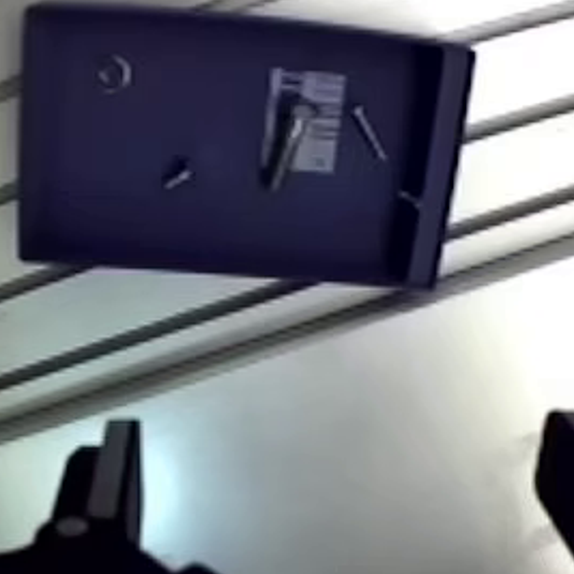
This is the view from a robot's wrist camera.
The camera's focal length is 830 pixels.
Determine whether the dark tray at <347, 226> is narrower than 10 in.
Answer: yes
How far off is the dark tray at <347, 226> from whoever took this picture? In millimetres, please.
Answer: roughly 418 mm
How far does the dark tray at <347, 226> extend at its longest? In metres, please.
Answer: roughly 0.209 m
